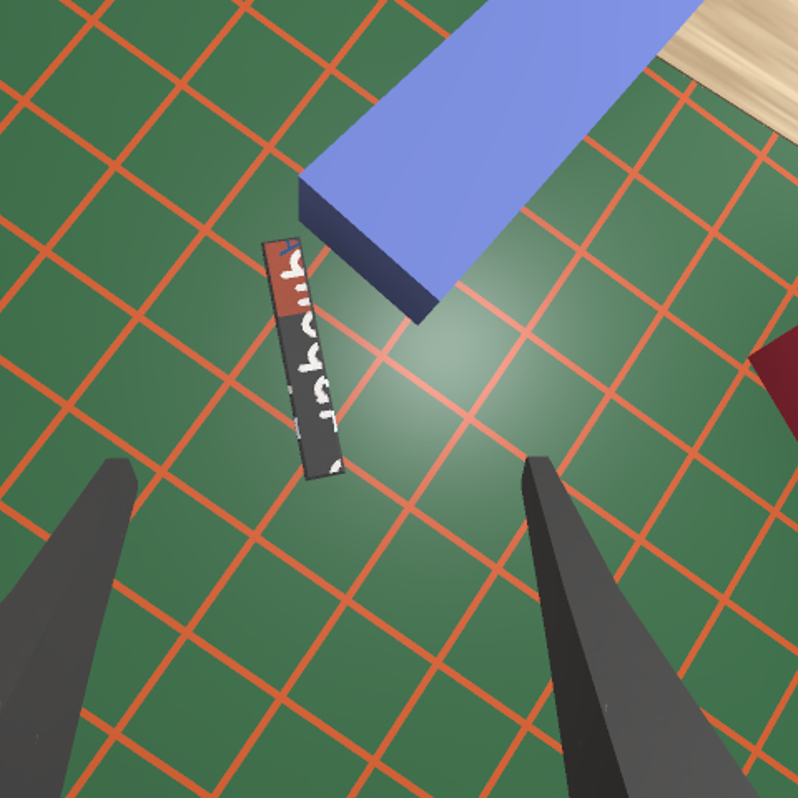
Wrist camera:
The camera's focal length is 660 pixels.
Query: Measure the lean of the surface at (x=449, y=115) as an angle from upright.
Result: 79 deg
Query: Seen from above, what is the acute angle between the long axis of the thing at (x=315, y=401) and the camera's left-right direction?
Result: 79 deg
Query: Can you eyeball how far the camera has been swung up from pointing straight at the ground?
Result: 10 deg
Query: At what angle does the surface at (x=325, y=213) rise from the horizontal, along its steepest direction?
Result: 90 deg
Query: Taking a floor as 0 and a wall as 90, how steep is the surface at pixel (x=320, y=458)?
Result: 0 deg
